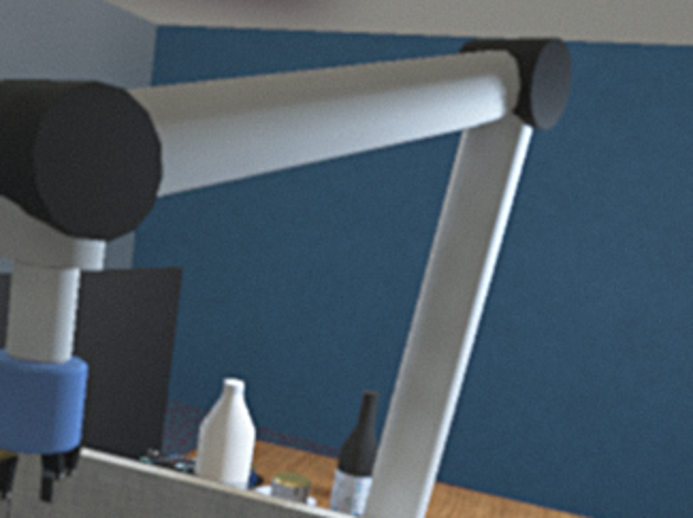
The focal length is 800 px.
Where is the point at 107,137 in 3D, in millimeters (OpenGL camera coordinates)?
(-154, 76, -525)

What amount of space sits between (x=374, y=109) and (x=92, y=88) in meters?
0.315

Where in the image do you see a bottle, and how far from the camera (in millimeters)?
(357, 461), 1387 millimeters

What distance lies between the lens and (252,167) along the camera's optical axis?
0.672 m

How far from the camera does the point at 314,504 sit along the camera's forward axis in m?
1.579

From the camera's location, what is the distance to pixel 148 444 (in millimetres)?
2023

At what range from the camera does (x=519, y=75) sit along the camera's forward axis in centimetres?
97.2

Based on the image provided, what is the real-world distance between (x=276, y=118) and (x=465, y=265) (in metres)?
0.388

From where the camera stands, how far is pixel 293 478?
1.443m

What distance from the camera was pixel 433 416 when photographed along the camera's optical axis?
3.179ft

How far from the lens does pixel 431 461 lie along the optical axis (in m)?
0.973

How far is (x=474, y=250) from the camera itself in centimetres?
98.1

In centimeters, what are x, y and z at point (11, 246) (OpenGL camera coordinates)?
(-22.2, 0.8, -52.3)

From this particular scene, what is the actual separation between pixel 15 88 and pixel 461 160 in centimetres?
59.2
